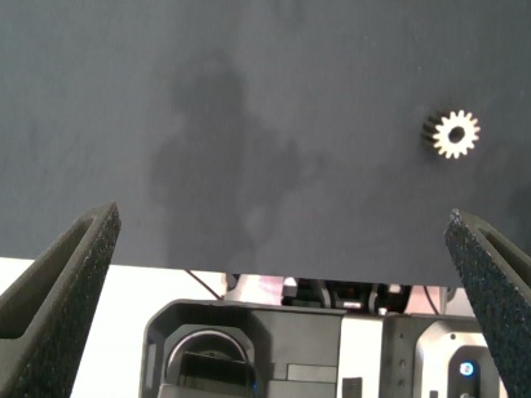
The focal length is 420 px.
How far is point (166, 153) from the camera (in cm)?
38.5
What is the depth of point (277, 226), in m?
0.42
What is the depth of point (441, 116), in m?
0.38
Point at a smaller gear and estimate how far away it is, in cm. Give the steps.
Location: (450, 129)
Edges: (449, 113), (455, 158)
Size in pixels = √((455 − 449)² + (158 − 113)²) = 45 px
True size ≈ 4.0 cm
Depth = focal length × true size ÷ size in pixels = 420 × 4.0 ÷ 45 = 37.3 cm
